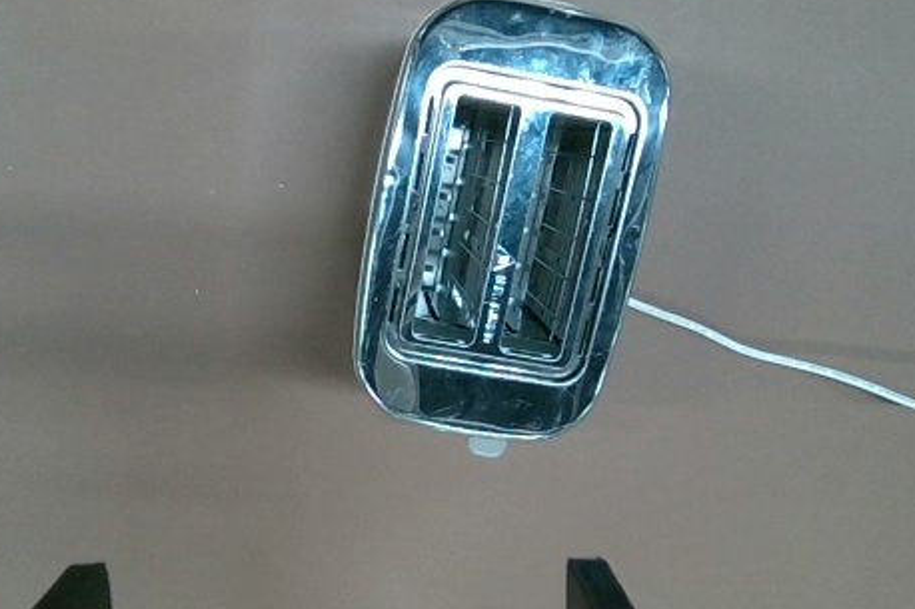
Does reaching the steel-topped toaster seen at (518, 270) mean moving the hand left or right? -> right
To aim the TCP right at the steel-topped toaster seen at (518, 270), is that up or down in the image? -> up
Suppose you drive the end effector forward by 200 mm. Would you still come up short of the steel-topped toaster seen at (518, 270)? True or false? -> true
